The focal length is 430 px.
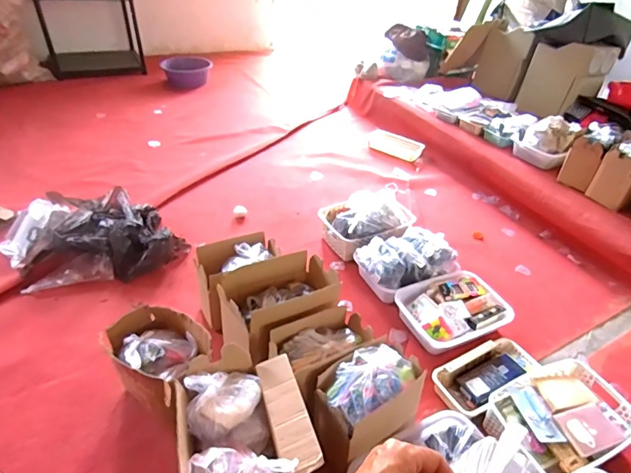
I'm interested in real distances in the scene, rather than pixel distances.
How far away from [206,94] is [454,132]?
1.569 metres

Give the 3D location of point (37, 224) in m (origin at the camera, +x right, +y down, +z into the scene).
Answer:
(-0.816, -0.036, 1.295)

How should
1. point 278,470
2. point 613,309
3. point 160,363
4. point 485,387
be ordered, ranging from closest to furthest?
1. point 278,470
2. point 160,363
3. point 485,387
4. point 613,309

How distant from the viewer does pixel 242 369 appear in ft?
2.652

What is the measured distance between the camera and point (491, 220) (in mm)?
1649

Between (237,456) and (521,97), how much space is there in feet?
7.470

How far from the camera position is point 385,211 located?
4.616 feet

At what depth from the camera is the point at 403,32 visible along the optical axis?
2550 millimetres

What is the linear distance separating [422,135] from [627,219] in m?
0.986

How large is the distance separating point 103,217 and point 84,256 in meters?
0.177

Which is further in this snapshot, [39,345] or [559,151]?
[559,151]

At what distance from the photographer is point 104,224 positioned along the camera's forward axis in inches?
53.48

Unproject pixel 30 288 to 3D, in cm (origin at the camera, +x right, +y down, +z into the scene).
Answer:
(-76.2, 13.9, 118.1)

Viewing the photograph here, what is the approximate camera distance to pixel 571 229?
4.795ft

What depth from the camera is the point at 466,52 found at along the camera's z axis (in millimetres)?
2501

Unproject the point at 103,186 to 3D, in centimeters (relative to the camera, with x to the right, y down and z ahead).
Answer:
(-82.3, -19.3, 170.0)

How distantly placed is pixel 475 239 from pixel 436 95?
3.127ft

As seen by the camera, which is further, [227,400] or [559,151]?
[559,151]

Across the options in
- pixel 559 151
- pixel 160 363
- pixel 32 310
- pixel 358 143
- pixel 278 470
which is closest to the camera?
pixel 278 470

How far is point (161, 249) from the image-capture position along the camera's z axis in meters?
1.261

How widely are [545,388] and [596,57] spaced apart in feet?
5.758

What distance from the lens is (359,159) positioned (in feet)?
6.728
